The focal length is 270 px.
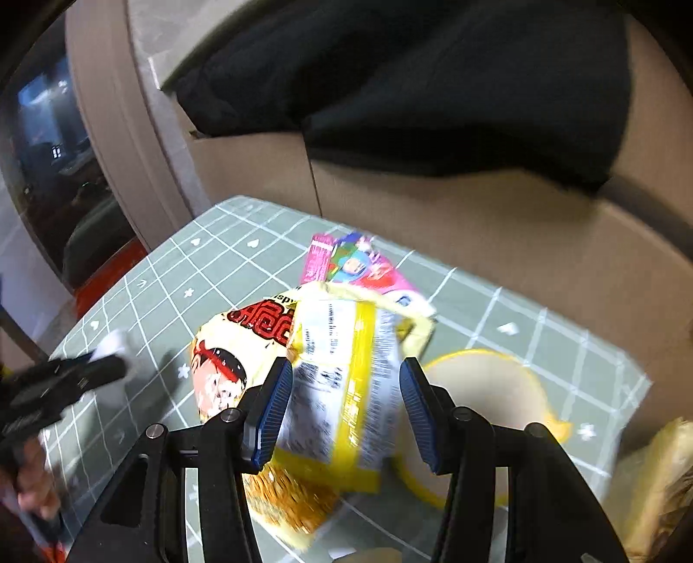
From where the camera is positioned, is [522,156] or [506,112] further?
[522,156]

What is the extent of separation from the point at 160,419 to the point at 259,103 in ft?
1.125

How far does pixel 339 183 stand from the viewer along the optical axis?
287 millimetres

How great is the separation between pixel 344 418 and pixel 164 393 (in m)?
0.165

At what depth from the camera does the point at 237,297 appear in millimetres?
241

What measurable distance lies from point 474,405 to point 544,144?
0.159 m

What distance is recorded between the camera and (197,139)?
1.542 ft

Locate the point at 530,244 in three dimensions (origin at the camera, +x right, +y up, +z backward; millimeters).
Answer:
(149, 39, -174)

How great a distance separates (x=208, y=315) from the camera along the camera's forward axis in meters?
0.229

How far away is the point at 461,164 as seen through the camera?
16.9cm

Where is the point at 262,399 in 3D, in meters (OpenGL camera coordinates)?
(-0.028, -0.037, -0.084)

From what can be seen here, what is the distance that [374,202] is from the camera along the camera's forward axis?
0.886 feet

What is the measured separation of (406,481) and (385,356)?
0.236ft

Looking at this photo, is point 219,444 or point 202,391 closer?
point 219,444

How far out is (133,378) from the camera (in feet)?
0.609

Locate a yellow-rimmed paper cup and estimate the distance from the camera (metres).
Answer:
(484, 389), 0.138 metres

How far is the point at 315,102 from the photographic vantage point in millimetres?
208

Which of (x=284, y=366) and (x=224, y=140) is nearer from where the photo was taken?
(x=284, y=366)

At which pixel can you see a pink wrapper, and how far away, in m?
[359,269], 0.209 m
